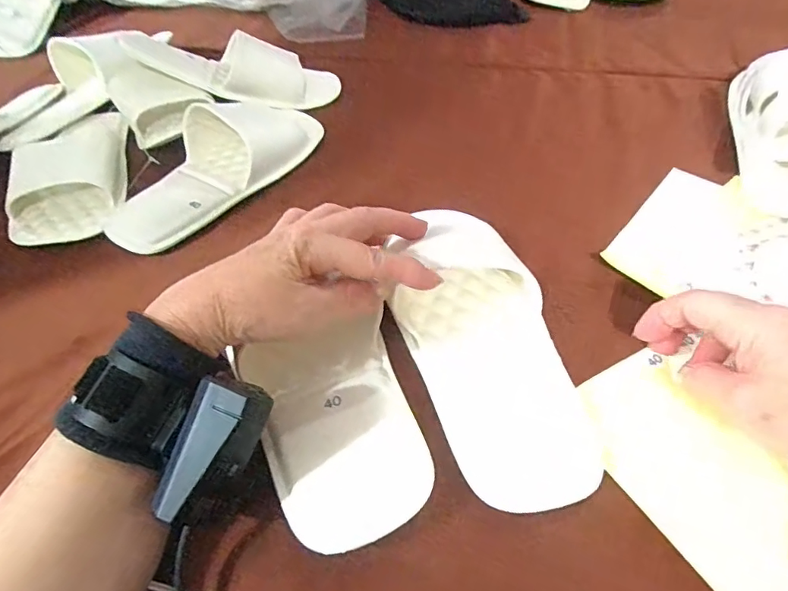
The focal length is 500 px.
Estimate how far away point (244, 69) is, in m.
0.513
